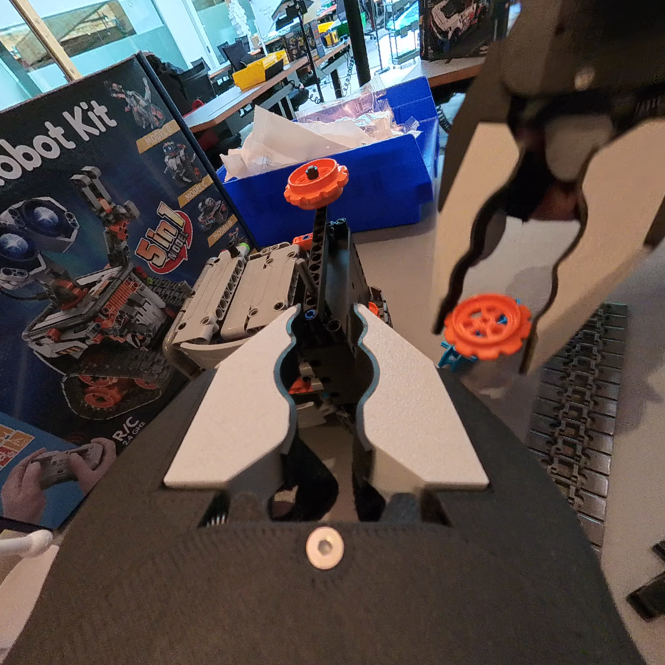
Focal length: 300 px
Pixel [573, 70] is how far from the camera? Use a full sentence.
Relative to the camera, pixel [573, 70] sits at a depth of 11.9 cm.
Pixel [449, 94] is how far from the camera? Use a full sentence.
Relative to the camera, pixel [449, 94] sits at a depth of 128.5 cm.
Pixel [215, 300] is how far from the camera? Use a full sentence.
Relative to the camera, pixel [215, 300] sits at a depth of 17.7 cm.
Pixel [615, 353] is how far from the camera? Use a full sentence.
Relative to the camera, pixel [615, 353] sits at a depth of 20.2 cm.
